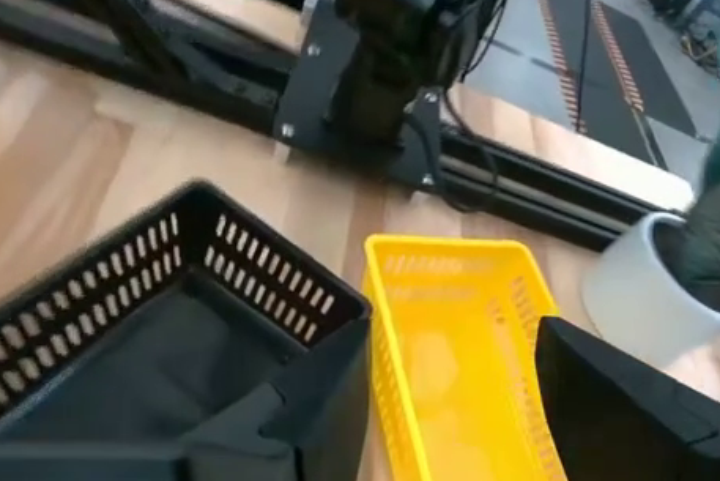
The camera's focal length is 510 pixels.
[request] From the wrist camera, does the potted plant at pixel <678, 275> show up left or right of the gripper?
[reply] right
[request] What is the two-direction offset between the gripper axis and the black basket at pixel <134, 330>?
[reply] left: 145 mm, down: 68 mm
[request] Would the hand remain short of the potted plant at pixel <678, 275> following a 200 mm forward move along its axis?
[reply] yes
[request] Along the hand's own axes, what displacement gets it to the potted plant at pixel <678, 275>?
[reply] right: 192 mm, down: 93 mm, forward: 253 mm
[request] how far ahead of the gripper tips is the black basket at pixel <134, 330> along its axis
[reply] 125 mm
